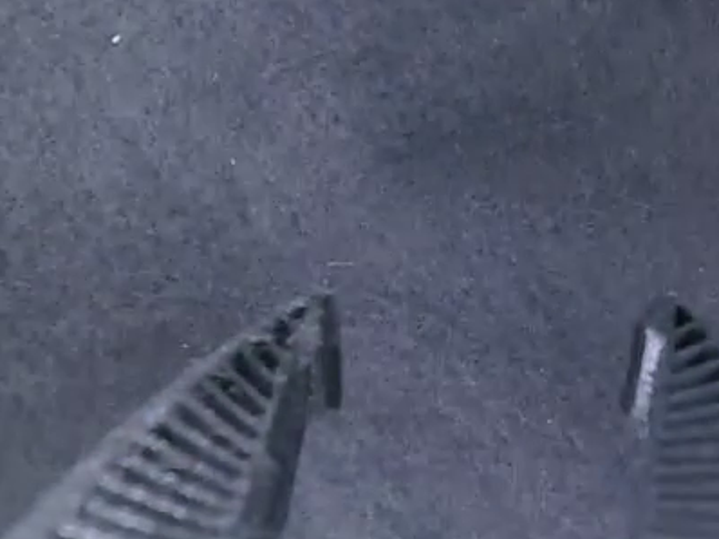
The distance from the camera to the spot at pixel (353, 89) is 15.2 cm.
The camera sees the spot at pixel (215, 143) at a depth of 15.7 cm.
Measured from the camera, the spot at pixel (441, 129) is 15.0 cm away.
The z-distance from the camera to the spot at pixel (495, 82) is 14.7 cm.
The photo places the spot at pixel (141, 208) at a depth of 16.2 cm.
